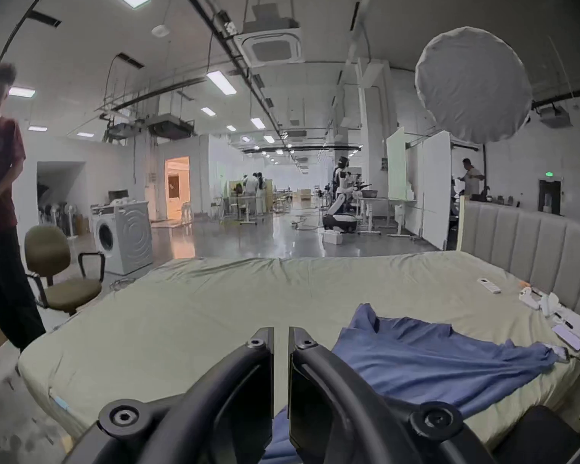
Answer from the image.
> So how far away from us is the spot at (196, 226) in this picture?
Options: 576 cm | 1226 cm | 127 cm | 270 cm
576 cm
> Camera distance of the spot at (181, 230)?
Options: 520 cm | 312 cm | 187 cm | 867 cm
520 cm
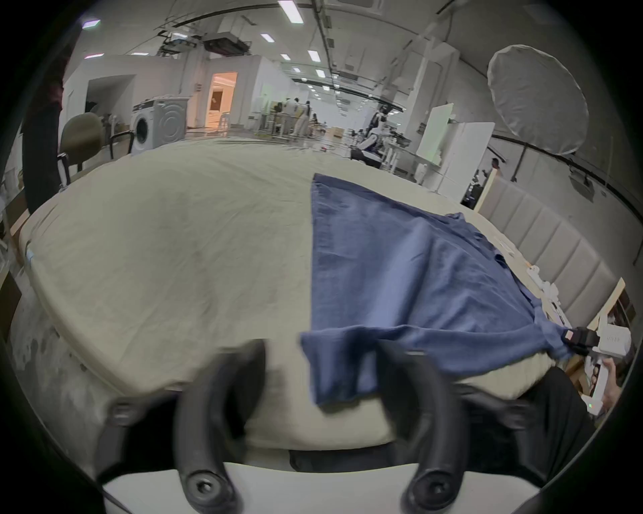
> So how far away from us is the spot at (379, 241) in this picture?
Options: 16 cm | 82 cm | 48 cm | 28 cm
28 cm
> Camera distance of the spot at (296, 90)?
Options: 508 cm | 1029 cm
508 cm
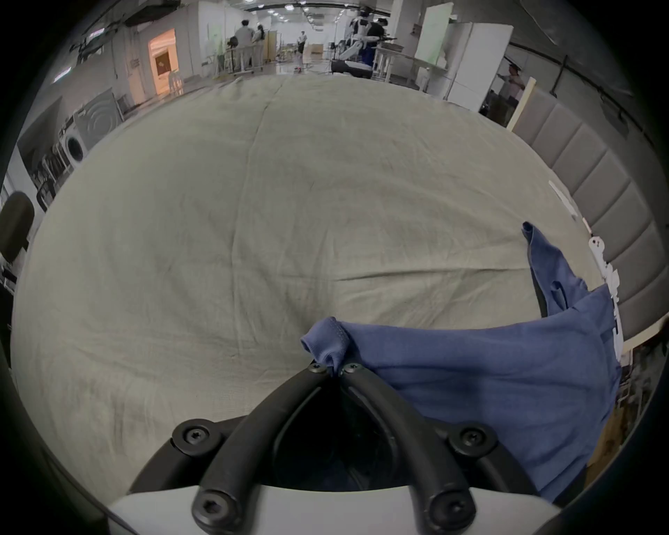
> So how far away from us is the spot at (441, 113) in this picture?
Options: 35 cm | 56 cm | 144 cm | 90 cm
35 cm
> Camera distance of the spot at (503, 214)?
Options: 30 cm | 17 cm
17 cm
